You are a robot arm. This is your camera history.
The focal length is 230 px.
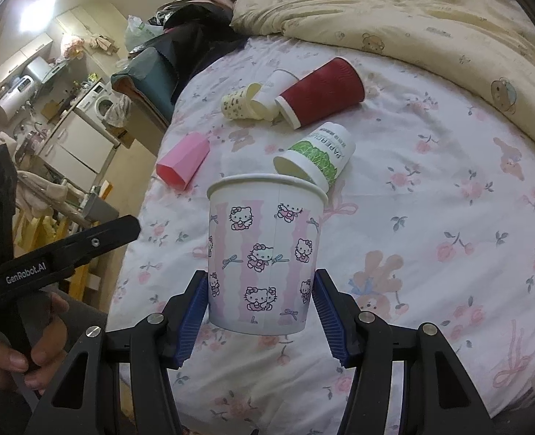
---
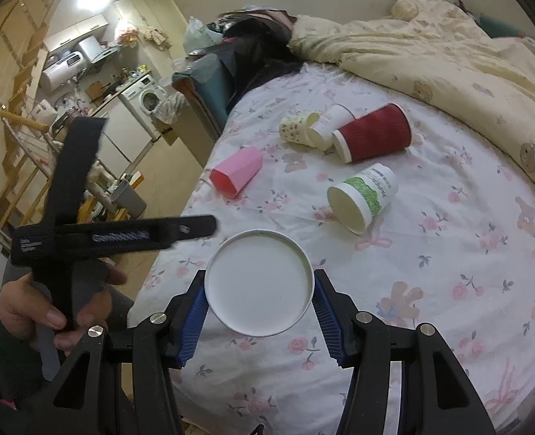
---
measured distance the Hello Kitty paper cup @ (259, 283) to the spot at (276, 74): 89 cm
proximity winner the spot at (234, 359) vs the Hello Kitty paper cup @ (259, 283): The Hello Kitty paper cup @ (259, 283)
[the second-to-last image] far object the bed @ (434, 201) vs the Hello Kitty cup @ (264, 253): The bed
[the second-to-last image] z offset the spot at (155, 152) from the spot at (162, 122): 43 cm
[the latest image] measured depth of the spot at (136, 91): 210 cm
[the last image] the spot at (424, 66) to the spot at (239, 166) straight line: 49 cm
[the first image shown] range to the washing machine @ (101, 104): 193 cm
